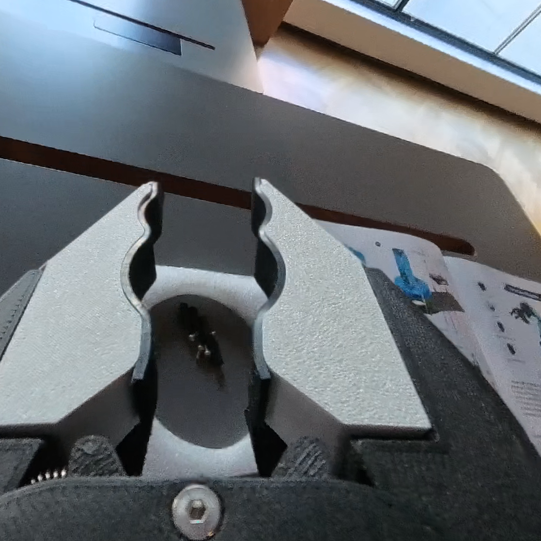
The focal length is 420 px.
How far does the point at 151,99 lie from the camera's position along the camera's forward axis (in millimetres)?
357

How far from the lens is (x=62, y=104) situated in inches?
11.86

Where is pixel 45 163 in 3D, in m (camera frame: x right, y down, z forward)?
(-0.168, -0.082, 0.281)

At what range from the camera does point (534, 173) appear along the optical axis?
3927 mm

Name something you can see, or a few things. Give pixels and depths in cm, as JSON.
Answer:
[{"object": "white block", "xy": [197, 277], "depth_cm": 27.0}]

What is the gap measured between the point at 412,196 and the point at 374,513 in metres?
0.472

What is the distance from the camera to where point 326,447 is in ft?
0.229

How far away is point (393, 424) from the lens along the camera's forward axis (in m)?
0.070

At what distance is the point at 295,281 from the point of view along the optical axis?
0.305 ft

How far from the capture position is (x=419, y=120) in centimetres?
339.4

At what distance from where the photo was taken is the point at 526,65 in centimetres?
428.6

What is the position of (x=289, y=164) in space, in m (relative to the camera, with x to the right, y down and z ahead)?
(0.016, -0.109, 0.409)
